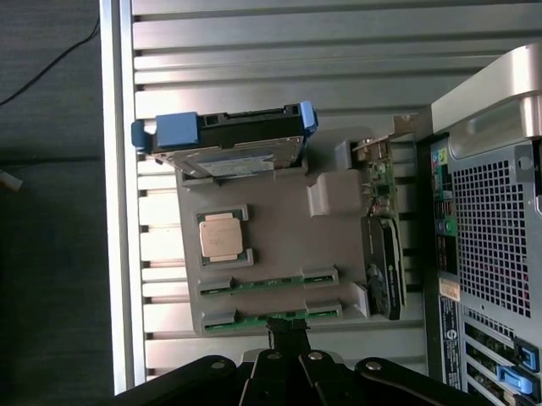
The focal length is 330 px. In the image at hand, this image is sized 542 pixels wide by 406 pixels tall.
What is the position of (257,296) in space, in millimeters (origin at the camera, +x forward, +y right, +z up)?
(361, -14, -97)

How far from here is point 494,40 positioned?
0.369 meters

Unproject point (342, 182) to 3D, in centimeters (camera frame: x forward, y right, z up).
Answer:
(22.6, 4.9, 1.7)

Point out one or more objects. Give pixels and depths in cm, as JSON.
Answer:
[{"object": "grey moulded holder", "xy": [279, 228], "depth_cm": 36.3}]

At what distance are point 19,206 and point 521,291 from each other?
1557 mm

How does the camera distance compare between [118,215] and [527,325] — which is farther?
[118,215]

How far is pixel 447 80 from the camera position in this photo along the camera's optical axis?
0.368 metres

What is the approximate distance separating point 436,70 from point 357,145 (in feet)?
0.464

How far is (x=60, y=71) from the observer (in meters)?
1.310

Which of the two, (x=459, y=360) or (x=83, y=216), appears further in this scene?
(x=83, y=216)

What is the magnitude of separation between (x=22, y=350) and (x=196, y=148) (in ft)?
4.907

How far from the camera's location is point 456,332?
0.345 meters

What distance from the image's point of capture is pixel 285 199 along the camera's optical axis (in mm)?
365

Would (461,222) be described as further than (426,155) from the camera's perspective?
No

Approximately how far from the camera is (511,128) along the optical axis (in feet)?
0.754

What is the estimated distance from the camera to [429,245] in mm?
355

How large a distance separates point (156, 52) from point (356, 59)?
22.8 centimetres

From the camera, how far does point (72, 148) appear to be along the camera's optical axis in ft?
4.220
